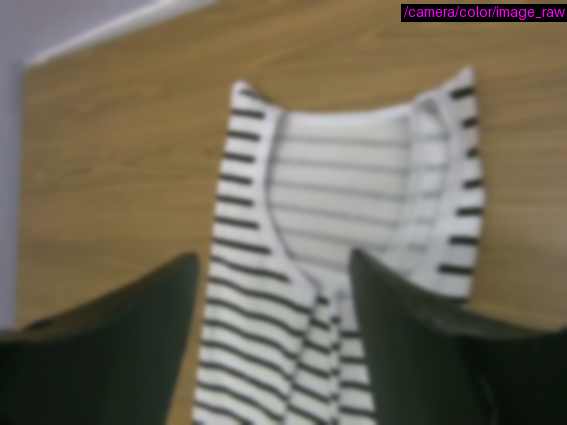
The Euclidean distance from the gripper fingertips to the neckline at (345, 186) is 5 inches.
